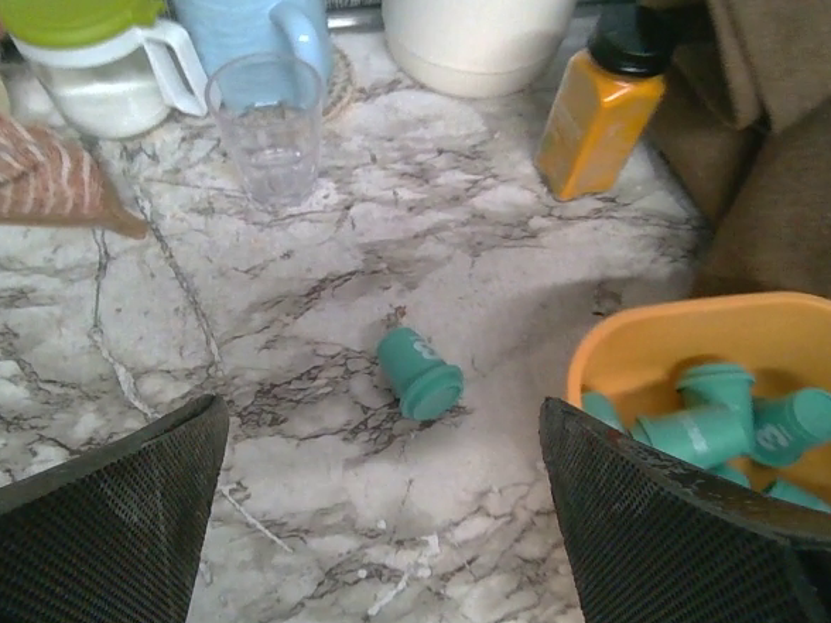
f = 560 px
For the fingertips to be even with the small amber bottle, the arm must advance 20.5 cm.
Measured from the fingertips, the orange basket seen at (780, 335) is 23.7 cm away.
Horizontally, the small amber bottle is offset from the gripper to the right.
